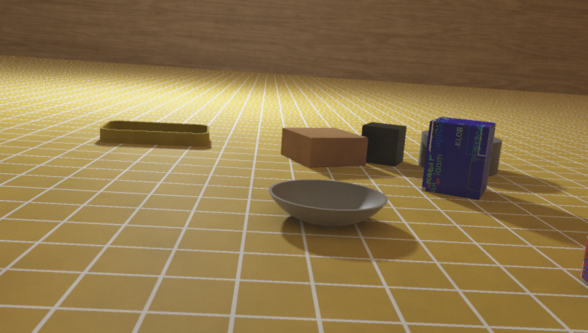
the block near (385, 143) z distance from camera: 31.0 inches
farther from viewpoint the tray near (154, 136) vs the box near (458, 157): the tray
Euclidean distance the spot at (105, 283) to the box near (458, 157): 16.9 inches
